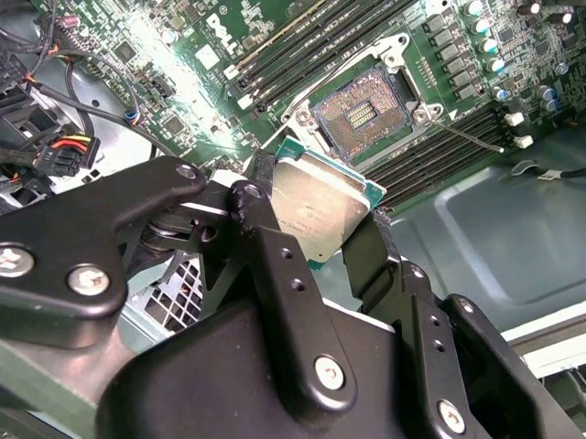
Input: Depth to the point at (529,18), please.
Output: Around 0.232 m
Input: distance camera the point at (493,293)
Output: Around 0.201 m
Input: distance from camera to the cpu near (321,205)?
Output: Around 0.146 m
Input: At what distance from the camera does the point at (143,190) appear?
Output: Around 0.091 m
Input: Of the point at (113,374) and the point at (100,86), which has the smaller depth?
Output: The point at (113,374)
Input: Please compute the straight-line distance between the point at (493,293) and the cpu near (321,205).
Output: Around 0.125 m
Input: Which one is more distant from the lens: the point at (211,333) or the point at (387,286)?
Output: The point at (387,286)
